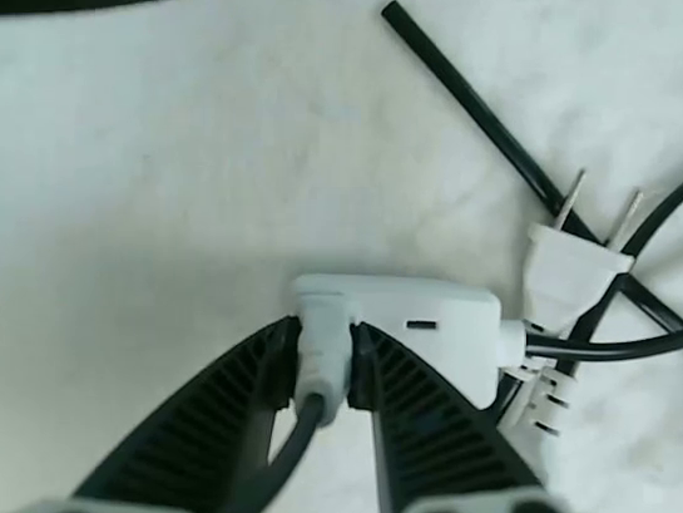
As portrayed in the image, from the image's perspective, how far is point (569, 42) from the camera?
0.133 meters

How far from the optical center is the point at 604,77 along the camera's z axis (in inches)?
5.29

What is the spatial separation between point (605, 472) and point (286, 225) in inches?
4.13

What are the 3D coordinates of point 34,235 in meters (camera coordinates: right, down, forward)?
(-0.073, -0.005, 0.134)

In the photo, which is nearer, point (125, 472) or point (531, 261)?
point (125, 472)

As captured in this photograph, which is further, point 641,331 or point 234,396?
point 641,331

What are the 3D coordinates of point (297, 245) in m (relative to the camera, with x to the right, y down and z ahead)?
(-0.010, -0.003, 0.136)

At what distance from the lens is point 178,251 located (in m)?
0.134

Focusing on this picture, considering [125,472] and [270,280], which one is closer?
[125,472]

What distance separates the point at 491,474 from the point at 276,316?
0.219ft

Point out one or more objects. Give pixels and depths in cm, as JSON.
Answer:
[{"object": "loose white plug", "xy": [572, 271], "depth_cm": 14.1}, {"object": "white outlet socket block", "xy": [430, 325], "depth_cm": 13.7}, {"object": "white two-prong plug", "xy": [323, 370], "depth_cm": 11.8}]

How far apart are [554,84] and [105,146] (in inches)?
4.14

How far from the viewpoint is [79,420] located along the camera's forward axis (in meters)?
0.141

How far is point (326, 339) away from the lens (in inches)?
4.81

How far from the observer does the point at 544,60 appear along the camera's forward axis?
0.133 meters

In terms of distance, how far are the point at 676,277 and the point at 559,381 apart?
0.038 m

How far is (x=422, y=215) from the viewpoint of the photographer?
0.136 metres

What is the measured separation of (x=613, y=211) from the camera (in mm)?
139
